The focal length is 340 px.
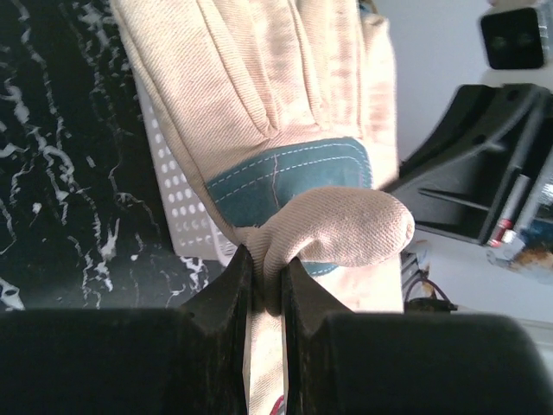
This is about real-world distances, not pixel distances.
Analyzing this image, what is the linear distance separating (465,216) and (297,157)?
0.477 feet

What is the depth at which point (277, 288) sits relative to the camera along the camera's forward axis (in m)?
0.123

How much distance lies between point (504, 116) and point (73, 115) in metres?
0.329

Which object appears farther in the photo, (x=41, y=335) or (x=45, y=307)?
(x=45, y=307)

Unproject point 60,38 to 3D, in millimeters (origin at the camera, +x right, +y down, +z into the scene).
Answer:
(-185, -153, 297)

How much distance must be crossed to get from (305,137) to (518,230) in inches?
6.39

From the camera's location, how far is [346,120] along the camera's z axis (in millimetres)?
153

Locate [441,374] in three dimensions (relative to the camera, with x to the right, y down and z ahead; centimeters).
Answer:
(1.6, 1.5, 3.0)

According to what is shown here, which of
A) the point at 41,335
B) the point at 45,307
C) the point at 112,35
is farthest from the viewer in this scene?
the point at 112,35

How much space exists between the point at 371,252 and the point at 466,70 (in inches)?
30.05

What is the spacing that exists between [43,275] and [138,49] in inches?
8.69

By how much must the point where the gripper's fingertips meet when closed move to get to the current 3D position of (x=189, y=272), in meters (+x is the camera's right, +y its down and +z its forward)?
(-0.085, 0.048, 0.213)

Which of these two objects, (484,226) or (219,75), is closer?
(219,75)

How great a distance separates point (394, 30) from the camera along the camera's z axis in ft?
2.563

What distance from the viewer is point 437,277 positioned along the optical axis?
0.820 m

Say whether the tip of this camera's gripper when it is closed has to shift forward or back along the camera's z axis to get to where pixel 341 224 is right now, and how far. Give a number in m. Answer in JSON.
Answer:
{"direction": "back", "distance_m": 0.032}

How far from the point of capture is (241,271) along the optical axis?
0.361 ft

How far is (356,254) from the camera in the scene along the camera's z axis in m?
0.119

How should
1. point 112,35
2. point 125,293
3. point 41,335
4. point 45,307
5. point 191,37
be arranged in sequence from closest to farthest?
point 41,335 → point 191,37 → point 45,307 → point 125,293 → point 112,35

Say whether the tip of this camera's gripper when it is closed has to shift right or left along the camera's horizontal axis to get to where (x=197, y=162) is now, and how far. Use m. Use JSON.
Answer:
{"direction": "left", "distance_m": 0.028}

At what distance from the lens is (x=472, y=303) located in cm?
78.0

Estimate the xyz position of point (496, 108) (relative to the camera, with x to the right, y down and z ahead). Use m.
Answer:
(0.140, -0.063, 0.206)

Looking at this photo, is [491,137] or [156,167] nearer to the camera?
[491,137]

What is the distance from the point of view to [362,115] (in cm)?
15.6

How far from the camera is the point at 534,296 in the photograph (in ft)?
2.288

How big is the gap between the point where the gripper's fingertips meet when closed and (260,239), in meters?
0.025

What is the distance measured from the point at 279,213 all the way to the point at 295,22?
7.4 cm
